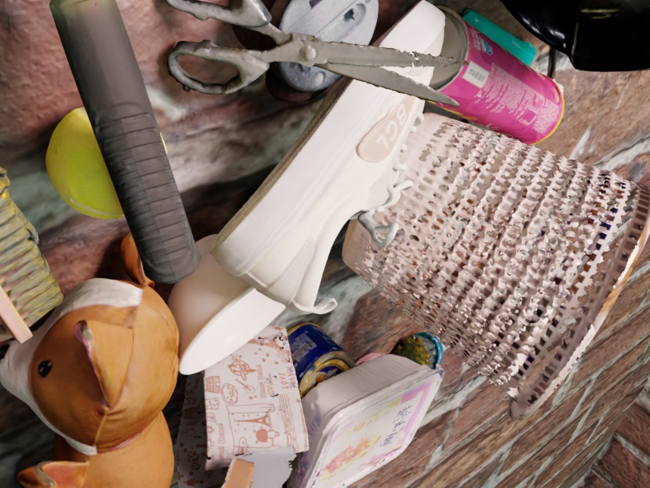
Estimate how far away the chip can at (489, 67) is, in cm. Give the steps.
Opposite edges: (441, 54), (564, 102)
Real span across the view ≈ 11.3 cm
Apparent span = sqrt((564 - 441)^2 + (102 - 54)^2) = 132 px
Focal length ≈ 730 px
Distance from the camera = focal length * real span / apparent span = 730 * 11.3 / 132 = 62.5 cm
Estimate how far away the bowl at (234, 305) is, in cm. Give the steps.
Opposite edges: (179, 372), (260, 292)
Real span across the view ≈ 8.3 cm
Apparent span = sqrt((260 - 179)^2 + (372 - 292)^2) = 114 px
Distance from the camera = focal length * real span / apparent span = 730 * 8.3 / 114 = 53.1 cm
